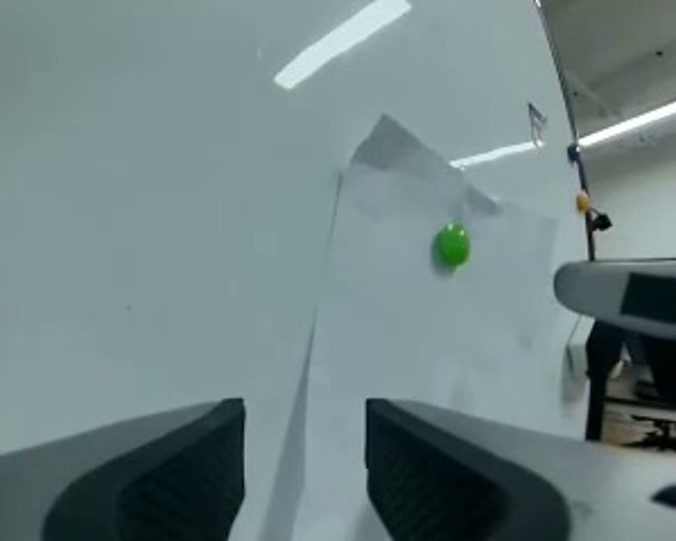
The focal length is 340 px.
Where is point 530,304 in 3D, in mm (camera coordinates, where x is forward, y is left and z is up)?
(303, -180, -34)

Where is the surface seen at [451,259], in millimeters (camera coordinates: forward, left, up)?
(227, -76, 7)

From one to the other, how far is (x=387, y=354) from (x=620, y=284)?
125 millimetres

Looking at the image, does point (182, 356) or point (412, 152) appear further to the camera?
point (412, 152)

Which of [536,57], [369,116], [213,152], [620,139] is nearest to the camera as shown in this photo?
[213,152]

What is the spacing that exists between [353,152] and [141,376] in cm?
15.3

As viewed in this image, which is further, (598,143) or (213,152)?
(598,143)

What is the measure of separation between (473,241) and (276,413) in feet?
0.60

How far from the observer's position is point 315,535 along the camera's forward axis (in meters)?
0.16

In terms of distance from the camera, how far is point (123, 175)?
0.12 m

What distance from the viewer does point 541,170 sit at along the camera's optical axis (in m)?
0.35

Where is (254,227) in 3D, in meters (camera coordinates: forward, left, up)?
(0.153, 0.039, 0.020)

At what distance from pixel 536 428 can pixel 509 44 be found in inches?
17.40

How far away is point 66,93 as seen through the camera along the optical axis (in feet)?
0.34

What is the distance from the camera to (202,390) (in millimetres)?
137

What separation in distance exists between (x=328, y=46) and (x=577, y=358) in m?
0.41

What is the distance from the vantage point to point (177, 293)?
0.13 m

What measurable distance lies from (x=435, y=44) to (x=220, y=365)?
0.29 meters

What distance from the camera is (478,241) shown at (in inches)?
10.03

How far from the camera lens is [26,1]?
0.292 ft

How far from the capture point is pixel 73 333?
10.8 centimetres

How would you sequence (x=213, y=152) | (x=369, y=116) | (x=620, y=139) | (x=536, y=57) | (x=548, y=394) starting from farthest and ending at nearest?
(x=620, y=139) > (x=536, y=57) > (x=548, y=394) > (x=369, y=116) > (x=213, y=152)

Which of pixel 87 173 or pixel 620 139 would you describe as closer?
pixel 87 173
